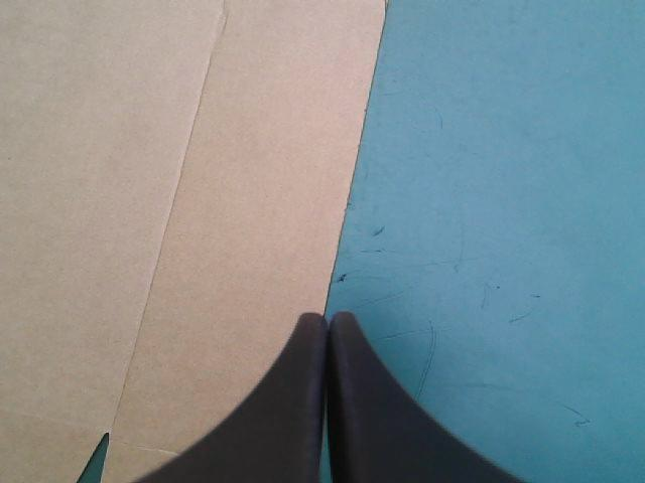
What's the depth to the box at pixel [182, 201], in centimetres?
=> 28.6
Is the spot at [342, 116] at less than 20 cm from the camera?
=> No.
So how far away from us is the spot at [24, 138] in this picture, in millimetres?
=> 299
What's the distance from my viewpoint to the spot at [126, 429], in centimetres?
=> 26.4
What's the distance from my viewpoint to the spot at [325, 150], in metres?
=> 0.286
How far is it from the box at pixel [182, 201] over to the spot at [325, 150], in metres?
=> 0.087
